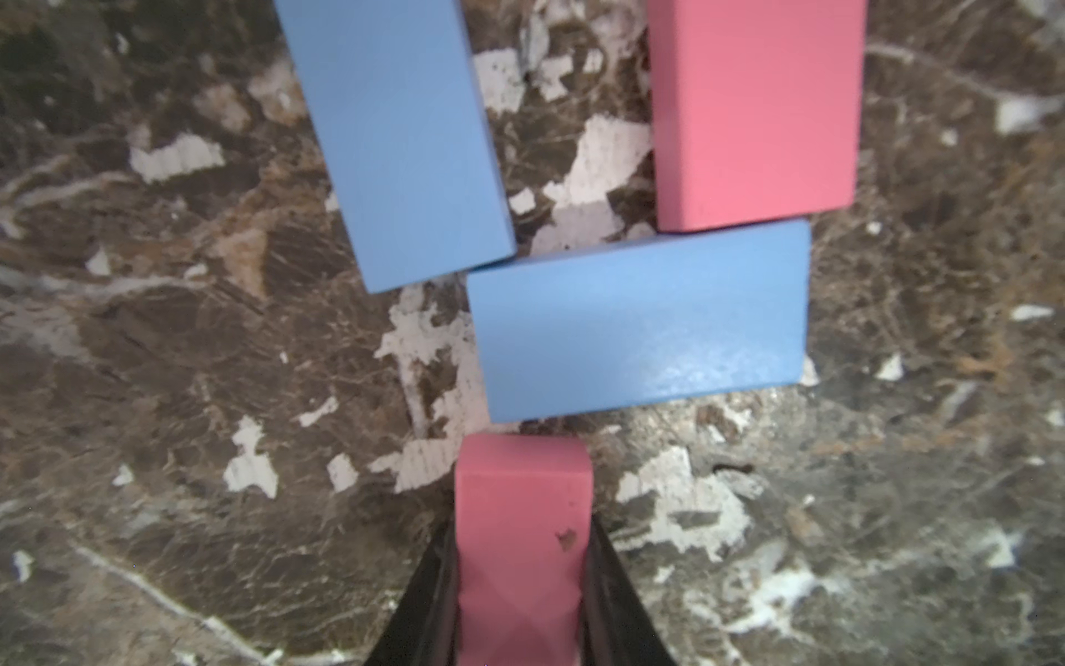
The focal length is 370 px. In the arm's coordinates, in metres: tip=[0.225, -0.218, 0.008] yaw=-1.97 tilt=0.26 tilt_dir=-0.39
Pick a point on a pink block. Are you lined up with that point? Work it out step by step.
Pink block: at (523, 479)
Spot straight below the gripper: (521, 543)
Error right in the image ≈ 0.001 m
Error up in the image ≈ 0.024 m
Image right, in the arm's axes = (cos(yaw), sin(yaw)) = (cos(-1.97), sin(-1.97)) = (-0.389, -0.921)
Image up, in the arm's axes = (-sin(yaw), cos(yaw)) = (0.921, -0.389)
Move = error right × image right + error up × image up = 0.001 × (-0.389, -0.921) + 0.024 × (0.921, -0.389) = (0.022, -0.010) m
Goal = tip + move = (0.225, -0.218) + (0.022, -0.010) = (0.247, -0.228) m
Distance to move = √(0.022² + (-0.010)²) = 0.024 m
Lined up (within 0.02 m)? 0.024 ≥ 0.02, so no
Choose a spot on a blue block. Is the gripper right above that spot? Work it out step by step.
Blue block: at (383, 56)
Spot straight below the gripper: (521, 543)
Error right in the image ≈ -0.021 m
Error up in the image ≈ 0.096 m
Image right, in the arm's axes = (cos(yaw), sin(yaw)) = (cos(-1.97), sin(-1.97)) = (-0.389, -0.921)
Image up, in the arm's axes = (-sin(yaw), cos(yaw)) = (0.921, -0.389)
Move = error right × image right + error up × image up = -0.021 × (-0.389, -0.921) + 0.096 × (0.921, -0.389) = (0.097, -0.018) m
Goal = tip + move = (0.225, -0.218) + (0.097, -0.018) = (0.322, -0.236) m
Distance to move = √(0.097² + (-0.018)²) = 0.099 m
Lined up (within 0.02 m)? 0.099 ≥ 0.02, so no
